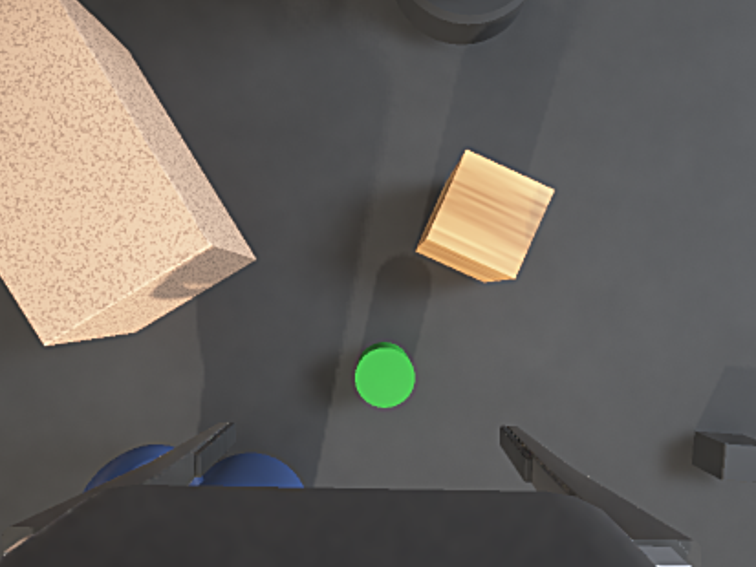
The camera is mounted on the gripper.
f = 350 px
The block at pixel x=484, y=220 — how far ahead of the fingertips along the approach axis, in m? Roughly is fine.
About 0.04 metres.

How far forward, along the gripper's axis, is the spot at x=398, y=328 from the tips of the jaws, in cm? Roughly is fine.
About 8 centimetres.

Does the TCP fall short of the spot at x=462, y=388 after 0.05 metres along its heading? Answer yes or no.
Yes.

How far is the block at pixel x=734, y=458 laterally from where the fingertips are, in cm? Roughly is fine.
Right by 21 centimetres.

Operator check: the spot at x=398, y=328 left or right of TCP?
Right.

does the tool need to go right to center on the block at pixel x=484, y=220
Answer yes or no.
Yes.

